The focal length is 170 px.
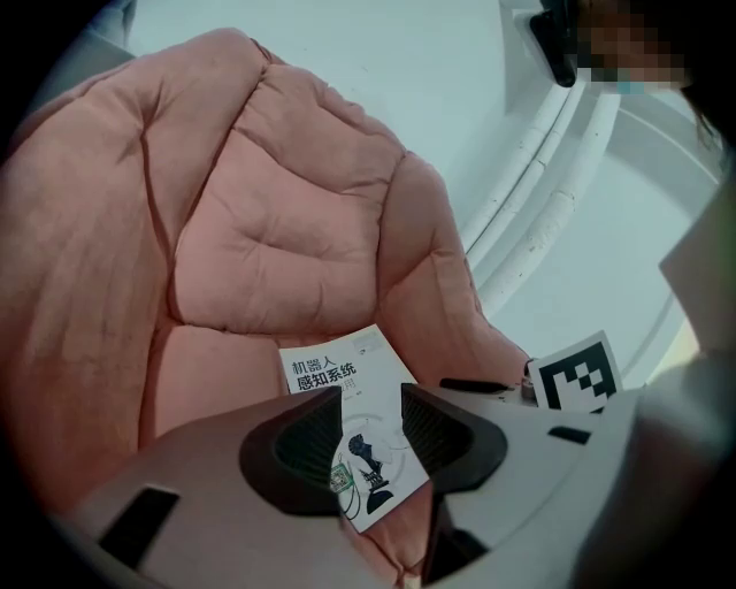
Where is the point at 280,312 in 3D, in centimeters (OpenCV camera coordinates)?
(-13.8, 2.6, 24.9)

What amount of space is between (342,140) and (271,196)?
0.555ft

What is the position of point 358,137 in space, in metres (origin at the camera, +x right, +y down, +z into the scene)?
(-0.023, -0.311, 0.273)

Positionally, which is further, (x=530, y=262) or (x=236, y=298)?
(x=530, y=262)

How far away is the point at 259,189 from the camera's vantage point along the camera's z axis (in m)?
0.21

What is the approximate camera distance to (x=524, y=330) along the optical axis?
0.42 meters

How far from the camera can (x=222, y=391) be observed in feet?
0.42

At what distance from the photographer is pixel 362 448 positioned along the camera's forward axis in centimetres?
17.9

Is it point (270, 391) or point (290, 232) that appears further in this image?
point (290, 232)

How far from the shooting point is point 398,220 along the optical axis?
366mm

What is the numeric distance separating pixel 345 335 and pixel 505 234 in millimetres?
512

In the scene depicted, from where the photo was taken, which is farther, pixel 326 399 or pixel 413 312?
pixel 413 312

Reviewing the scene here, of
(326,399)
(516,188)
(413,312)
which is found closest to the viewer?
(326,399)

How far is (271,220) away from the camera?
0.24m

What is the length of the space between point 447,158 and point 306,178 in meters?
0.65

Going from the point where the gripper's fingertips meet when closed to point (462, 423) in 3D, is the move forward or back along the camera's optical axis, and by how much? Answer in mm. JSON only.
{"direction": "back", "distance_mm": 61}

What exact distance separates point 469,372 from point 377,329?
176 mm

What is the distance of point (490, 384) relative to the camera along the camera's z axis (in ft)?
0.59

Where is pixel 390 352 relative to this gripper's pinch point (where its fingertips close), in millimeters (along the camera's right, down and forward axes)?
(29, 50, 191)

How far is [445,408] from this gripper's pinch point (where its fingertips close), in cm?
5.4

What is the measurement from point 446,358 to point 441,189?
0.40 metres

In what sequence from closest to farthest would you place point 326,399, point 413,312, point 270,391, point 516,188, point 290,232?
point 326,399, point 270,391, point 290,232, point 413,312, point 516,188

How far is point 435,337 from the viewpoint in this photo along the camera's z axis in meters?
0.27

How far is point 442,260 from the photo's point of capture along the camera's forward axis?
330 mm

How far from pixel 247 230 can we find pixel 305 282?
12.0 cm

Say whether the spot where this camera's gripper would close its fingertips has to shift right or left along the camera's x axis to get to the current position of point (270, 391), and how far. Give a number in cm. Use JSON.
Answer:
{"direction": "left", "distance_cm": 12.7}

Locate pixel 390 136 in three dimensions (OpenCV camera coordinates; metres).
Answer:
(0.048, -0.373, 0.322)
